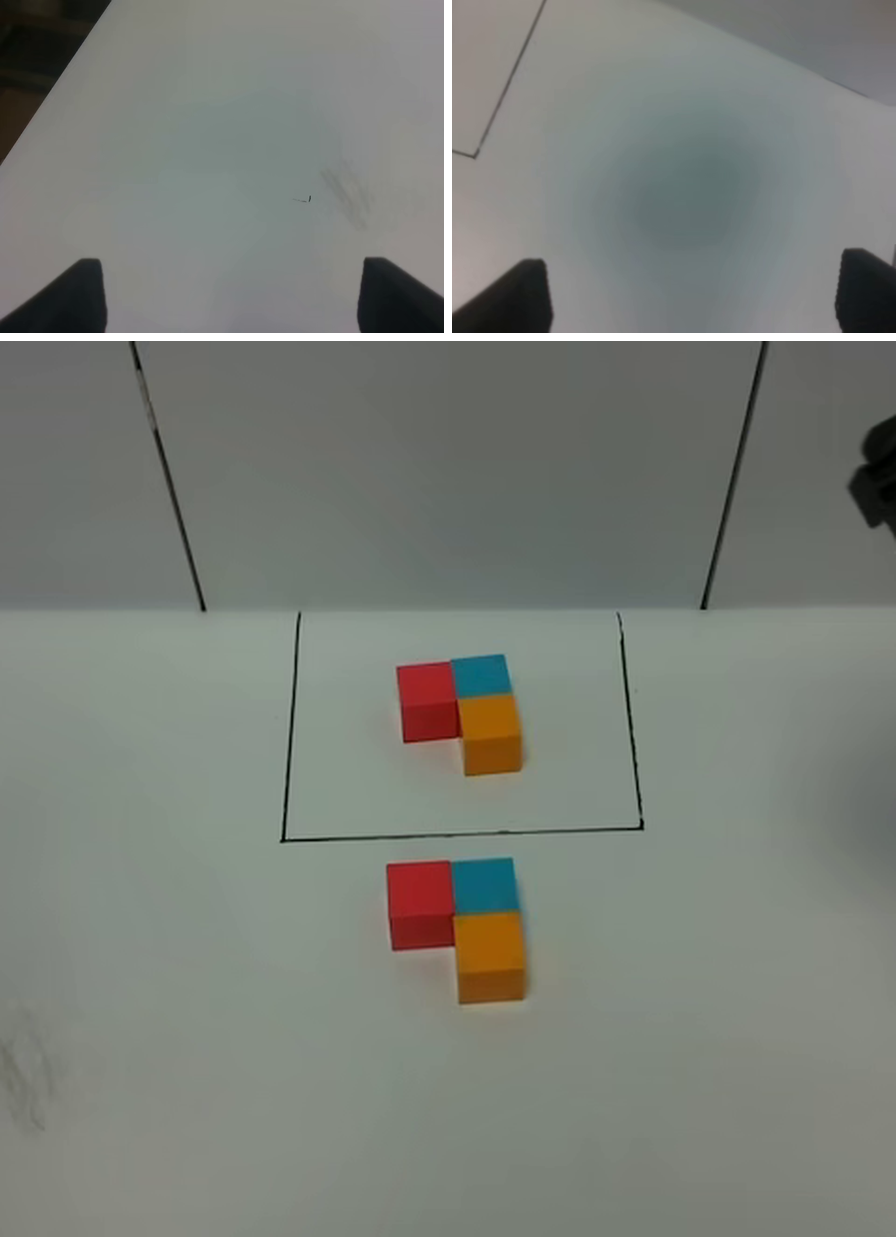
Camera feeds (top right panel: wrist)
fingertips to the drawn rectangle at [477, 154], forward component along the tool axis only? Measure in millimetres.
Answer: 265 mm
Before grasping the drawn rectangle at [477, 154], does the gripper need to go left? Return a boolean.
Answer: True
